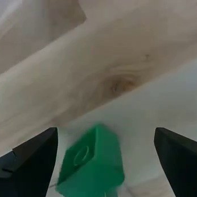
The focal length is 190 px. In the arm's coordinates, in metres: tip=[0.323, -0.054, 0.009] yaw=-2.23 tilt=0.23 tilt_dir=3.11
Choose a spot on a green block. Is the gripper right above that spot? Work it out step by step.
Green block: pixel (93, 165)
Going straight down, the gripper lands at: (104, 136)
Gap right in the picture ≈ -0.010 m
Gap up in the picture ≈ 0.001 m
Picture right, in the arm's axes = (cos(yaw), sin(yaw)) = (cos(-2.23), sin(-2.23)) = (-0.612, -0.790)
Picture up, in the arm's axes = (-sin(yaw), cos(yaw)) = (0.790, -0.612)
Move = gap right × picture right + gap up × picture up = -0.010 × (-0.612, -0.790) + 0.001 × (0.790, -0.612) = (0.007, 0.007) m
Goal = tip + move = (0.323, -0.054) + (0.007, 0.007) = (0.330, -0.047) m
Length of the move = √(0.007² + 0.007²) = 0.010 m
Lined up (within 0.02 m)? 0.010 < 0.02, so yes
